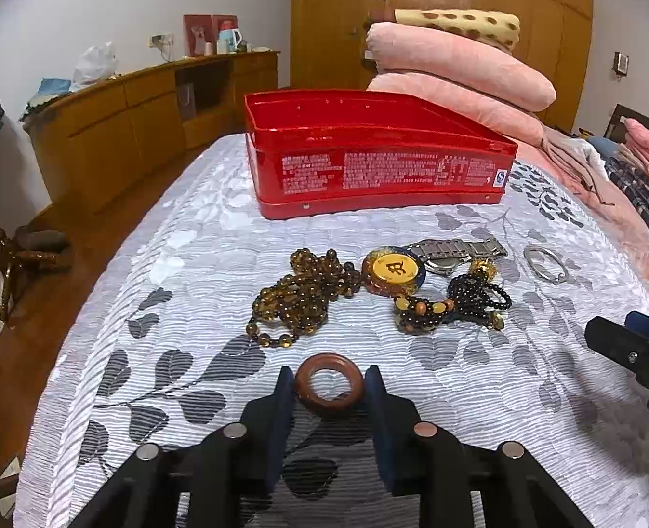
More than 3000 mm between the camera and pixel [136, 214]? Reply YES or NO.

NO

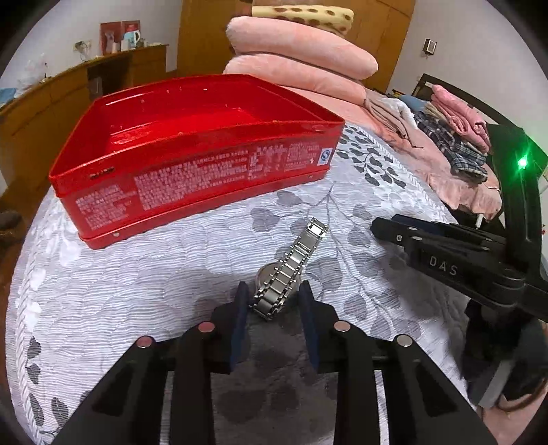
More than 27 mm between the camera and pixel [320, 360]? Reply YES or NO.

YES

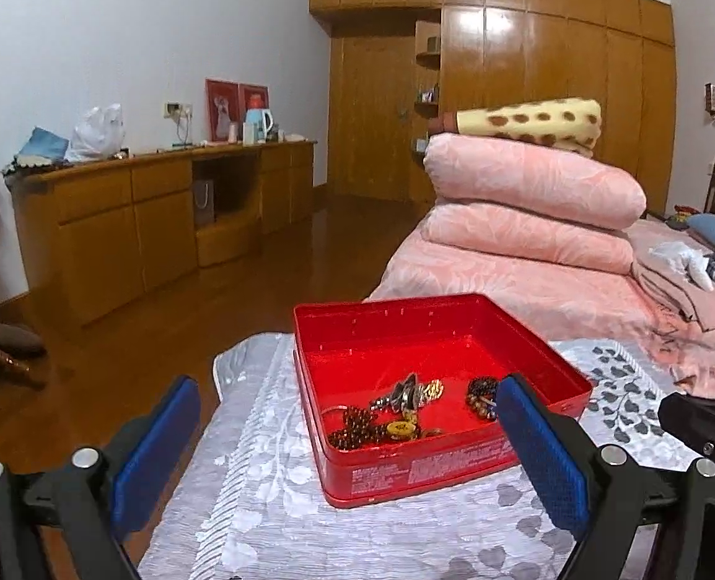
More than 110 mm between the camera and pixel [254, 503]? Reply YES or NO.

YES

